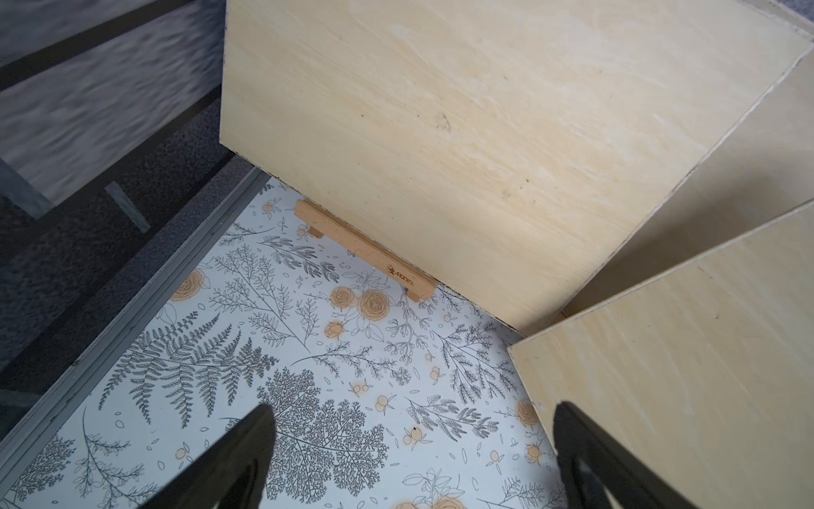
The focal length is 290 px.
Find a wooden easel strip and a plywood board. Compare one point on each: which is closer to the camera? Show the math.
Wooden easel strip: at (419, 285), depth: about 33.0 cm
Plywood board: at (493, 131), depth: about 25.8 cm
Compare the depths: 25.8 < 33.0
Closer to the camera: plywood board
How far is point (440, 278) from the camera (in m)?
0.338
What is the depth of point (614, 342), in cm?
24.8
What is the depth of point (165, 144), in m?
0.308
